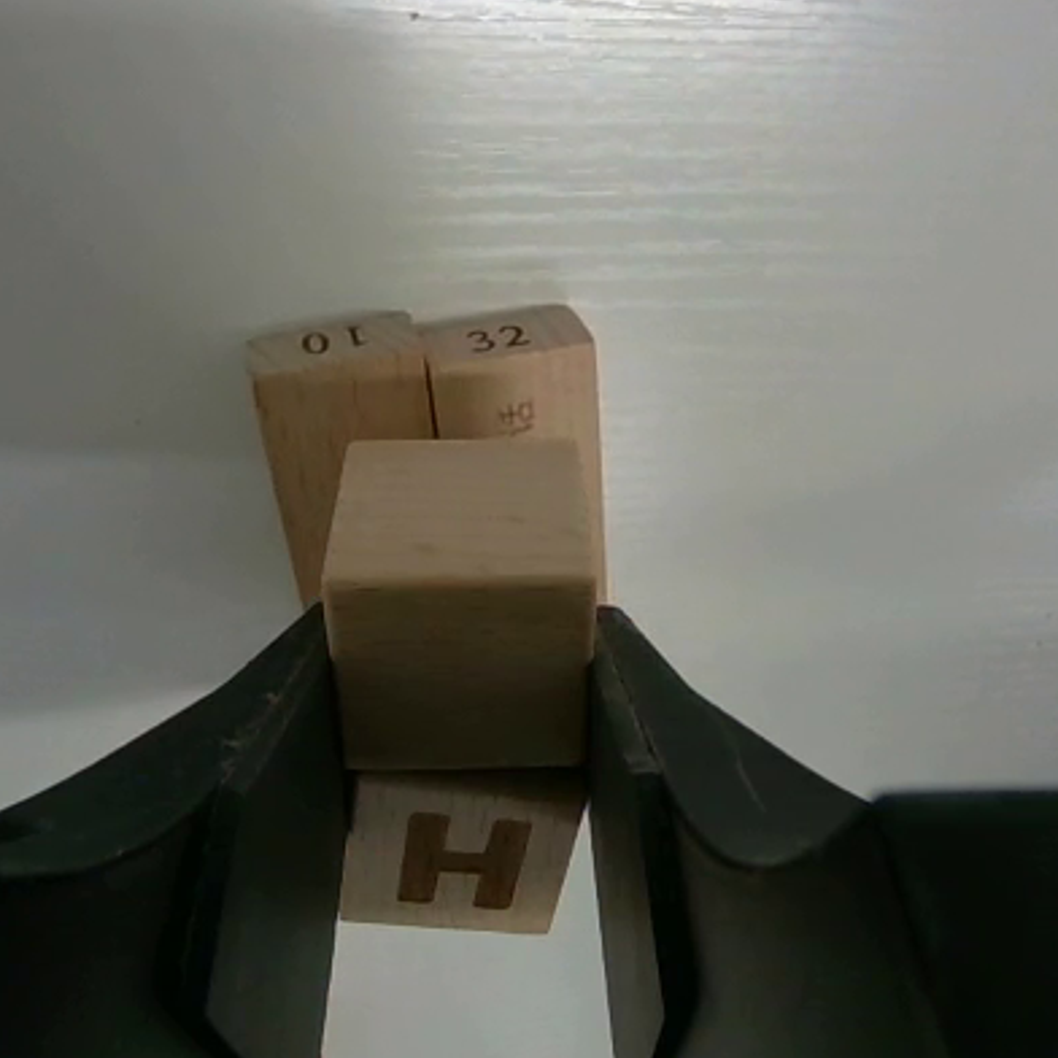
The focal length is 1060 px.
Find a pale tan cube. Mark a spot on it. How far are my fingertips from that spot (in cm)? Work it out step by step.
Where the fingertips would meet: at (466, 621), depth ≈ 14.9 cm
Pale tan cube: at (460, 592), depth ≈ 11.4 cm
Ahead = object depth − fingertip depth = 11.4 − 14.9 = -3.5 cm
Right of the fingertips ≈ 0.1 cm
Down from the fingertips ≈ -0.8 cm
Total distance = √(ahead² + right² + down²) = √((-3.5)² + 0.1² + (-0.8)²) = 3.6 cm
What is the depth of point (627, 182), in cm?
15.6
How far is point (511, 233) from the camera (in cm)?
15.6
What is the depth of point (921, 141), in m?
0.164
